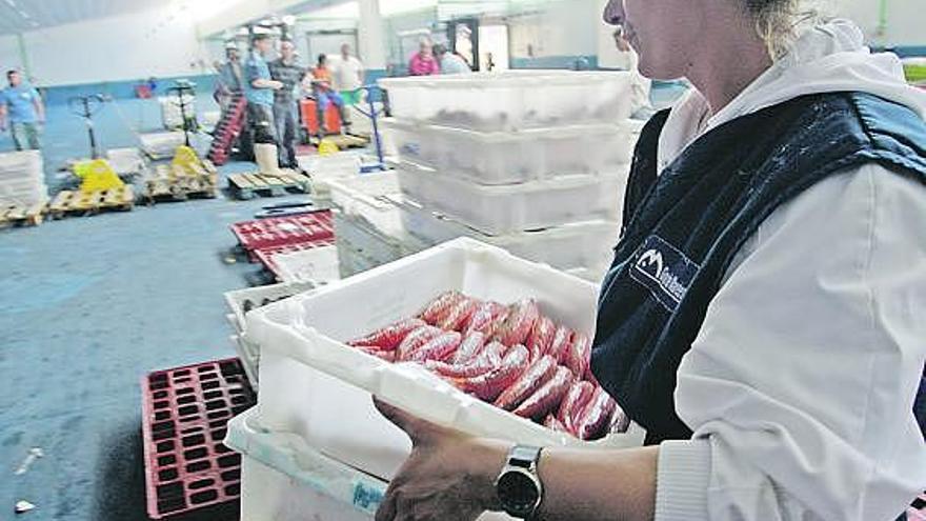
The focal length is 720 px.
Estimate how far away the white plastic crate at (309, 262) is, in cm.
380.0
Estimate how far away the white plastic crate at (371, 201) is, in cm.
288.9
